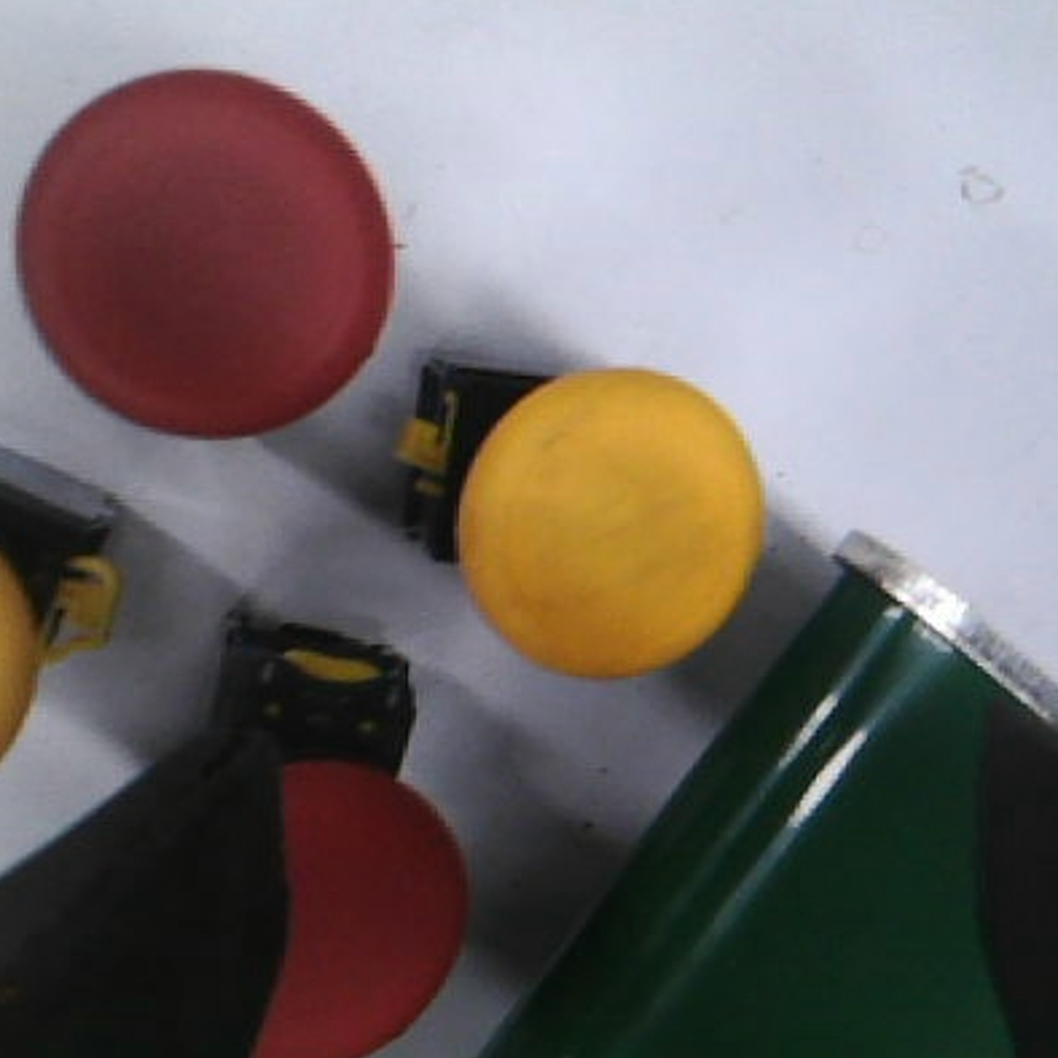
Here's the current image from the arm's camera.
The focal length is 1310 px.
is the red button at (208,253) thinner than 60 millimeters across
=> yes
